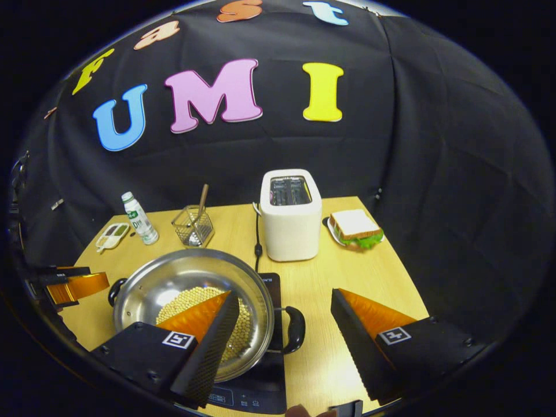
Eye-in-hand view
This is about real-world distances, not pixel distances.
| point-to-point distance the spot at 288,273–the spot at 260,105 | 646 mm |
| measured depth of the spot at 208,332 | 77 mm |
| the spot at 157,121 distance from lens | 580 mm |
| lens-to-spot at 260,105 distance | 600 mm |
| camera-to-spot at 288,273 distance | 389 mm |
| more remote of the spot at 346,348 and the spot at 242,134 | The spot at 242,134 |
